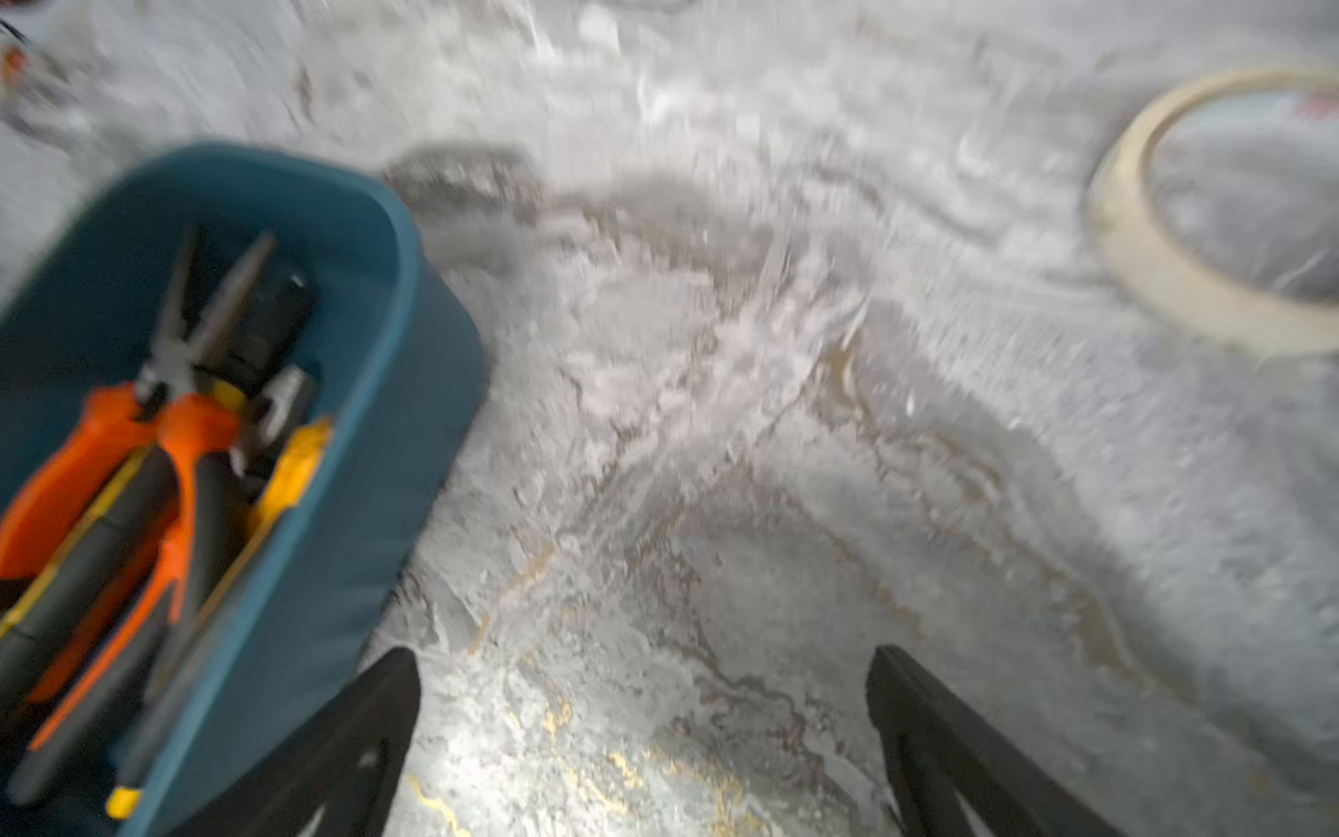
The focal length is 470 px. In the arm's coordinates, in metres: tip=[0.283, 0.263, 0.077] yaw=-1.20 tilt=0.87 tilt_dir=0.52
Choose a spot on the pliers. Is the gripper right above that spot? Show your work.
Pliers: pixel (169, 425)
Where the gripper would land: (683, 656)
Gap right in the image ≈ -0.189 m
Gap up in the image ≈ 0.070 m
Image right, in the arm's axes = (cos(yaw), sin(yaw)) = (cos(-1.20), sin(-1.20)) = (0.362, -0.932)
Image up, in the arm's axes = (-sin(yaw), cos(yaw)) = (0.932, 0.362)
Move = gap right × image right + gap up × image up = -0.189 × (0.362, -0.932) + 0.070 × (0.932, 0.362) = (-0.003, 0.201) m
Target = tip + move = (0.283, 0.263) + (-0.003, 0.201) = (0.280, 0.464) m
Distance to move = √((-0.003)² + 0.201²) = 0.201 m
Lined up (within 0.02 m)? 0.201 ≥ 0.02, so no
